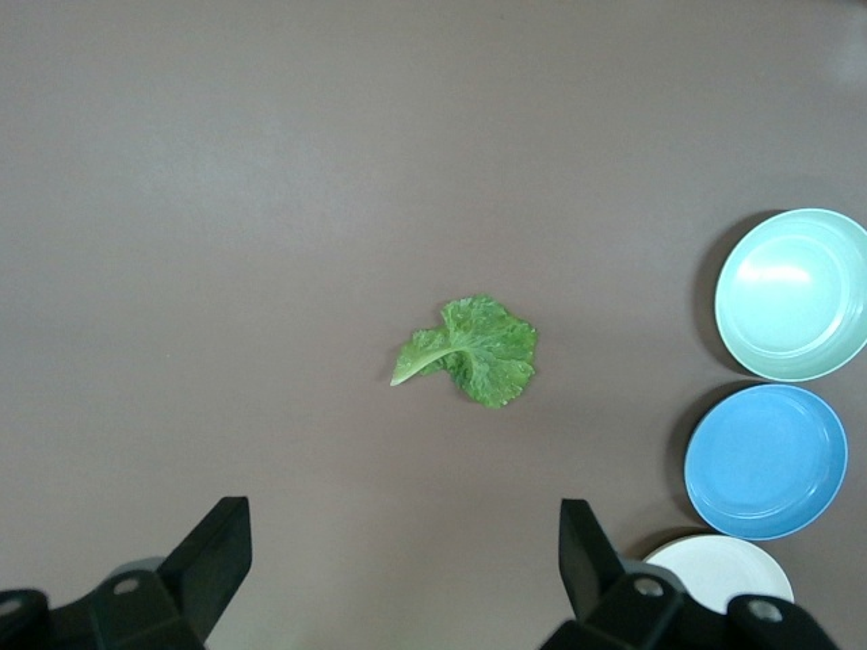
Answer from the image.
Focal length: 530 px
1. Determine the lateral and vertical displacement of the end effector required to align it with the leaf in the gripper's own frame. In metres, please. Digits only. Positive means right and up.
[0.061, 0.007]
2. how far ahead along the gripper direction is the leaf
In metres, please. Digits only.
0.439
